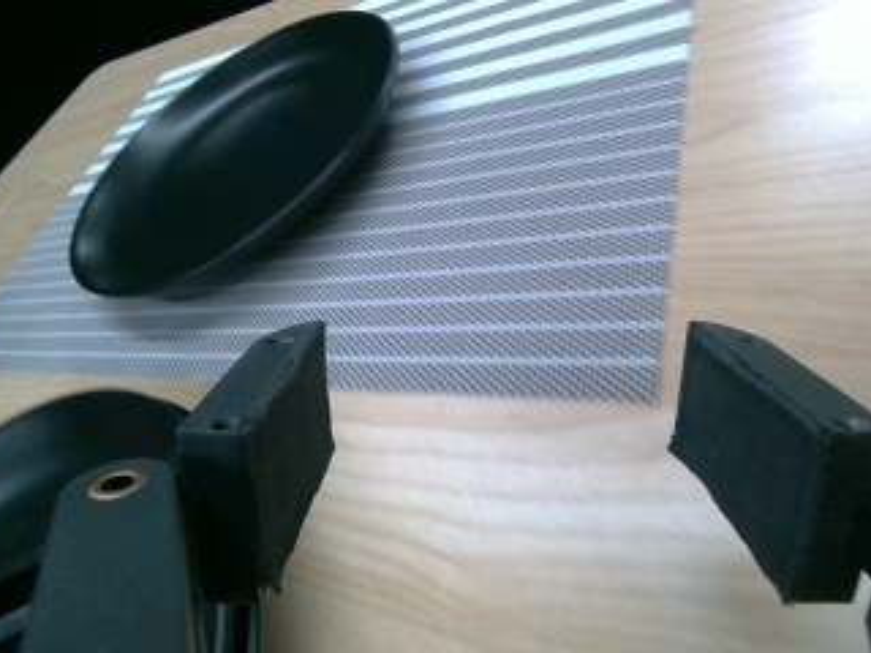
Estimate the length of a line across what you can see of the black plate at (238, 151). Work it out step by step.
Real size ≈ 20.7 cm
Edges: (77, 281), (392, 39)
Size in pixels = sqrt((392 - 77)^2 + (281 - 39)^2) = 397 px
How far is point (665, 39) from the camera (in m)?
0.251
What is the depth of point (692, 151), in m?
0.209
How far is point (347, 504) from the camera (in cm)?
19.0
